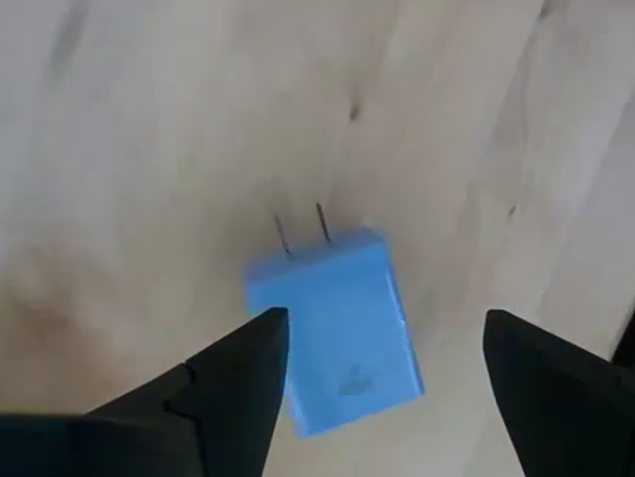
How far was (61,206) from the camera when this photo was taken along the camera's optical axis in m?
0.152

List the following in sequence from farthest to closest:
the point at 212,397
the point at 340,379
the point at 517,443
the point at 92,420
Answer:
1. the point at 340,379
2. the point at 517,443
3. the point at 212,397
4. the point at 92,420

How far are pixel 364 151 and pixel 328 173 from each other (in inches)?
0.61

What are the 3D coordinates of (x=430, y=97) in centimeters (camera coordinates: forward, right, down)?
(16.3, 4.1, -5.1)

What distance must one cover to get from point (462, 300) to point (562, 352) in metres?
0.103

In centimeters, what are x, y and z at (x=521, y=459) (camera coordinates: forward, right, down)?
(8.5, 4.0, 4.3)

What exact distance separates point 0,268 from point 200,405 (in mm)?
127

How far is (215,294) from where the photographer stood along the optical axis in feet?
0.541

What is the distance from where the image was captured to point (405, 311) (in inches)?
6.96

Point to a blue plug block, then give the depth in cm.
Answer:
(339, 335), 14.4 cm

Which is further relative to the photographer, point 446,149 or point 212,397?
point 446,149

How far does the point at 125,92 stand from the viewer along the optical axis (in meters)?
0.149

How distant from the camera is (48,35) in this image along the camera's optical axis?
0.143m

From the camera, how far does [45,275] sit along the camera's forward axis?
155 mm

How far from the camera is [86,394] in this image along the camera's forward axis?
0.539ft

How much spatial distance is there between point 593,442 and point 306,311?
89mm

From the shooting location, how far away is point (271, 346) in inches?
3.47

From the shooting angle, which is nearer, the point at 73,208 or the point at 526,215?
the point at 73,208
